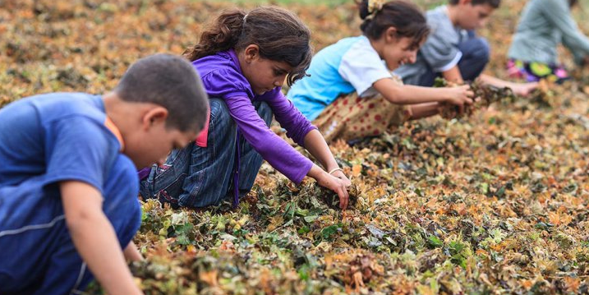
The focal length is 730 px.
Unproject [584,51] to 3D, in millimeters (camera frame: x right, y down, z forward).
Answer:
(3244, -1075, 8090)

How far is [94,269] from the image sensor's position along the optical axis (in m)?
2.26

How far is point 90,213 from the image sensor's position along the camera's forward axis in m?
2.24

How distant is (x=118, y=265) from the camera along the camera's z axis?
7.42 ft

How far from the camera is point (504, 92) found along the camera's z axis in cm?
557

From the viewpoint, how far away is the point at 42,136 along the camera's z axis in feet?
7.86

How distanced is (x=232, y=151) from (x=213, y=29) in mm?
622

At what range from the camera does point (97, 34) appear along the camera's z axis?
24.2ft

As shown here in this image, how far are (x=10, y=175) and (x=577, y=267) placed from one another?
2.56 m

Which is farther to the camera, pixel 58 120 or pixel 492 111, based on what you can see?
pixel 492 111

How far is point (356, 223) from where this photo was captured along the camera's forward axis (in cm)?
360

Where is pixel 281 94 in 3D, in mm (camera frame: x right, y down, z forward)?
(-71, -290, 3974)

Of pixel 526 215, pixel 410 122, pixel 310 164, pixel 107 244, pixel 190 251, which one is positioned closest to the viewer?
pixel 107 244

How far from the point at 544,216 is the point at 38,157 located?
118 inches

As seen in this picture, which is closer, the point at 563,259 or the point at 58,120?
the point at 58,120

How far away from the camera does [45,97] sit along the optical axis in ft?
8.18

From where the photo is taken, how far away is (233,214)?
3.69 meters

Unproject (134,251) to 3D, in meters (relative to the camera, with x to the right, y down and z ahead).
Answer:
(-0.60, 0.39, 2.76)

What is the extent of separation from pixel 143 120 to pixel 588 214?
3033 mm

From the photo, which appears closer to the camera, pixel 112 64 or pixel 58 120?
pixel 58 120

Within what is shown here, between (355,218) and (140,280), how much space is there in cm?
136

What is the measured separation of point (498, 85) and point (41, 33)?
4.38 m

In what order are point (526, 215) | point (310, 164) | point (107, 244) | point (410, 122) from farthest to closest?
point (410, 122), point (526, 215), point (310, 164), point (107, 244)
